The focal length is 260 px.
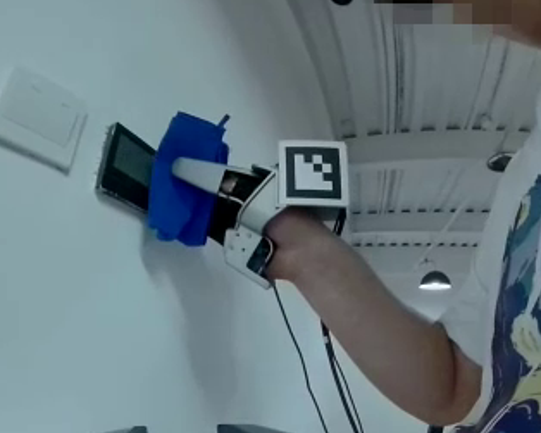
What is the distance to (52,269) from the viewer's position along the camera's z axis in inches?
7.14

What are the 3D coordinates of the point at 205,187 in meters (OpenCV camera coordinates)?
(-0.071, -0.035, 0.300)

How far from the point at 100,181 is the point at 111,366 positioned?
0.697ft

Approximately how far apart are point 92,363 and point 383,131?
3.060 metres

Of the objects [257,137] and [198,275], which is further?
[257,137]

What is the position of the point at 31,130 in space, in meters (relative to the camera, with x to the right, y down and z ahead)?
(-0.208, -0.100, 0.183)

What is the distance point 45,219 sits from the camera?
0.612 ft

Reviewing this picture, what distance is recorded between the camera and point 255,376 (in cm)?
56.1

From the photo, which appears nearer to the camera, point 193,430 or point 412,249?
point 193,430

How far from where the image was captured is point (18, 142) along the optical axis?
16.9cm

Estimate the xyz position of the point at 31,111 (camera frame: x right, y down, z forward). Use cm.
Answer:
(-20.9, -12.1, 18.5)

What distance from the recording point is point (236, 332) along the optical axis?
1.628ft

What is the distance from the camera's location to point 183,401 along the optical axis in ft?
1.027

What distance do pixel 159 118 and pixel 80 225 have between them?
22.4 centimetres

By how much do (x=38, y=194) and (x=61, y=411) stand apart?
221 mm

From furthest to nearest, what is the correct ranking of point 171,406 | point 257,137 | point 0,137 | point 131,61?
point 257,137
point 131,61
point 171,406
point 0,137

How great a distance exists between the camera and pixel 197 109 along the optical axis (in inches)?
19.26

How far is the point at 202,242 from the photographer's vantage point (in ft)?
1.038

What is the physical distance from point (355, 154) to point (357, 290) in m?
2.828

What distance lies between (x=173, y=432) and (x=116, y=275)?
26.0 centimetres

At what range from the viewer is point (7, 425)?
0.092 meters

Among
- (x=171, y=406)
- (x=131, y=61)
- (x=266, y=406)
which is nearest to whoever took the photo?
(x=171, y=406)
